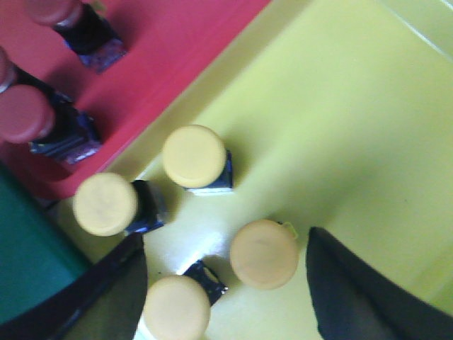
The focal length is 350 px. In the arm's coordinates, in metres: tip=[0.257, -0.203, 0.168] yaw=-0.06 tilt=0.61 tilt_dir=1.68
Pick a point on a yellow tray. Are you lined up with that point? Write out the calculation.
Yellow tray: pixel (354, 127)
Where the gripper would land, going straight down: (247, 254)
Error right in the picture ≈ 0.079 m
Error up in the picture ≈ 0.093 m
Picture right, in the arm's axes = (cos(yaw), sin(yaw)) = (cos(-0.06), sin(-0.06)) = (0.998, -0.060)
Picture up, in the arm's axes = (-sin(yaw), cos(yaw)) = (0.060, 0.998)
Move = error right × picture right + error up × picture up = 0.079 × (0.998, -0.060) + 0.093 × (0.060, 0.998) = (0.084, 0.088) m
New position = tip + move = (0.257, -0.203) + (0.084, 0.088) = (0.341, -0.115) m
Length of the move = √(0.084² + 0.088²) = 0.122 m
Lined up (within 0.02 m)? 0.122 ≥ 0.02, so no
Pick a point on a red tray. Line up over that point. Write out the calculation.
Red tray: pixel (178, 42)
Where the gripper would land, going straight down: (247, 254)
Error right in the picture ≈ -0.061 m
Error up in the picture ≈ 0.176 m
Picture right, in the arm's axes = (cos(yaw), sin(yaw)) = (cos(-0.06), sin(-0.06)) = (0.998, -0.060)
Picture up, in the arm's axes = (-sin(yaw), cos(yaw)) = (0.060, 0.998)
Move = error right × picture right + error up × picture up = -0.061 × (0.998, -0.060) + 0.176 × (0.060, 0.998) = (-0.050, 0.179) m
New position = tip + move = (0.257, -0.203) + (-0.050, 0.179) = (0.207, -0.024) m
Length of the move = √((-0.050)² + 0.179²) = 0.186 m
Lined up already (within 0.02 m)? 0.186 ≥ 0.02, so no
